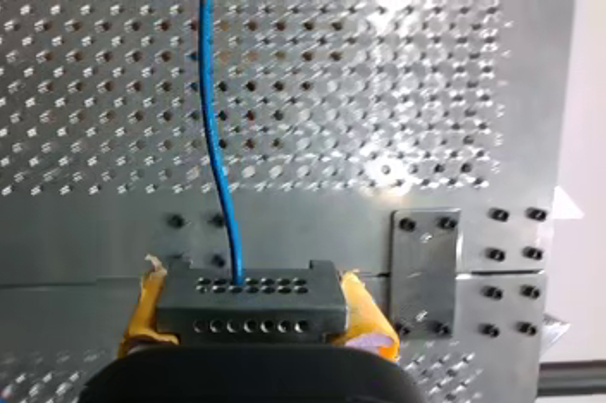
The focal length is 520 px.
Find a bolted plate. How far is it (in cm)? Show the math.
Pixel: (426, 266)
Opposite edges: (419, 337), (425, 208)
Size in pixels = √((425 − 419)² + (337 − 208)²) = 129 px
Real size ≈ 10.0 cm
Depth = focal length × real size ÷ size in pixels = 520 × 10.0 ÷ 129 = 40.3 cm
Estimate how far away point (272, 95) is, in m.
0.367
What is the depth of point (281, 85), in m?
0.367
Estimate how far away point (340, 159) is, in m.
0.378
